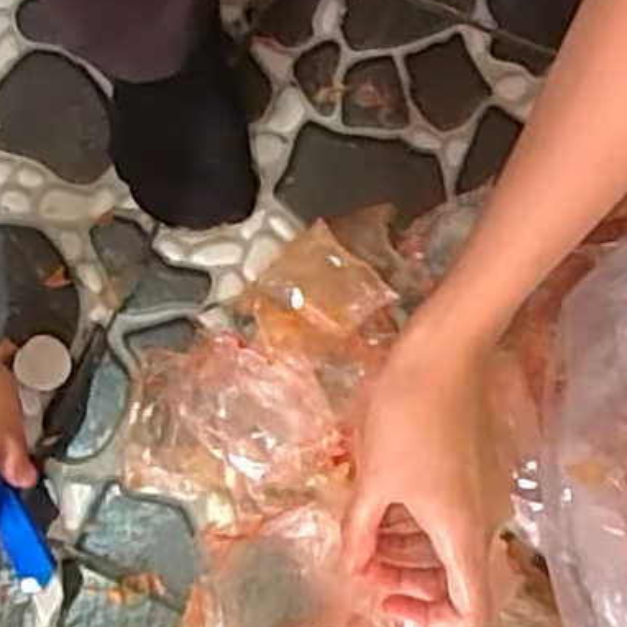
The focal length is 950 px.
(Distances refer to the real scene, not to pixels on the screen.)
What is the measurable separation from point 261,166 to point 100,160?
3.97 inches

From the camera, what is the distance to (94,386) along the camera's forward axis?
0.580 meters

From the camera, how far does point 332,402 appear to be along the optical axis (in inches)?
20.72

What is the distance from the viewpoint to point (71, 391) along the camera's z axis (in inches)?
22.79

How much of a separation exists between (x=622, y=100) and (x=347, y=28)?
316mm

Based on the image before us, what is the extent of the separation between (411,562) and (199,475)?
0.168 meters

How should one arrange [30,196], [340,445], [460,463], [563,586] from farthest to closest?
[30,196] > [340,445] > [563,586] > [460,463]

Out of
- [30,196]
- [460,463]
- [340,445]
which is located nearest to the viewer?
[460,463]

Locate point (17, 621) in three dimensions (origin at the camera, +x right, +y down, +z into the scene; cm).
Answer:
(-16.7, 17.2, 56.1)

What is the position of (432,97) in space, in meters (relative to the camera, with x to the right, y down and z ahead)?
(0.077, -0.139, 0.595)

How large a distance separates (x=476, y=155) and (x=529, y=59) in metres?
0.073

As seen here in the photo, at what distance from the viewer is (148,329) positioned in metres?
0.583

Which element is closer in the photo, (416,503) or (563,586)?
(416,503)

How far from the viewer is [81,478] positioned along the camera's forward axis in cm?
57.1

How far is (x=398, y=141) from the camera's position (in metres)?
0.595

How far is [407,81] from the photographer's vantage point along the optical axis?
595mm

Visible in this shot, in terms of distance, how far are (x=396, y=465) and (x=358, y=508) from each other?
3.0 centimetres

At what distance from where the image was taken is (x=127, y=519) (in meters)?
0.569

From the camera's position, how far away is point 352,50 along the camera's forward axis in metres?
0.597

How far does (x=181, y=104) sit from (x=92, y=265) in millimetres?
114

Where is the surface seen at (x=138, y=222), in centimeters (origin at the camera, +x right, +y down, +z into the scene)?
(-10.9, -5.8, 58.8)

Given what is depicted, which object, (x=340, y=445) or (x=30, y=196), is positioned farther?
(x=30, y=196)

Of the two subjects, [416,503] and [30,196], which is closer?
[416,503]
